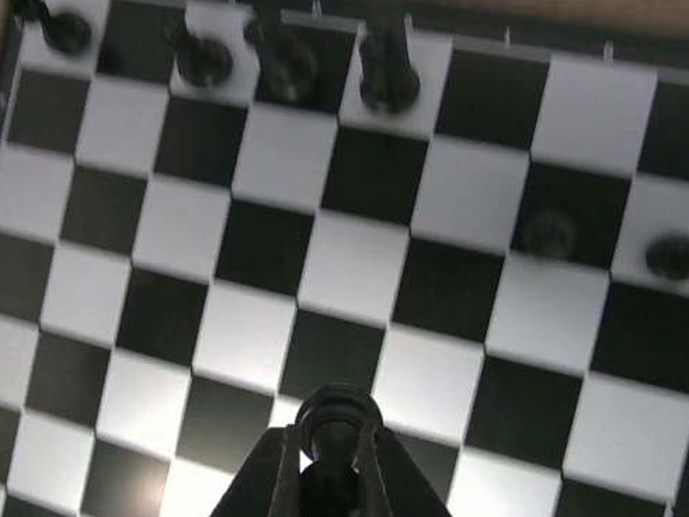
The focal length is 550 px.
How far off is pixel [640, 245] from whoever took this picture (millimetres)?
172 mm
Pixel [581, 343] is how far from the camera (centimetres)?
17.3 cm
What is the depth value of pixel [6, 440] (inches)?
7.9 in
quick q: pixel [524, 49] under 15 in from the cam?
yes
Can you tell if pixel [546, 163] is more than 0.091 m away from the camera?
yes
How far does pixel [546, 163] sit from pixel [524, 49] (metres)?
0.037 m
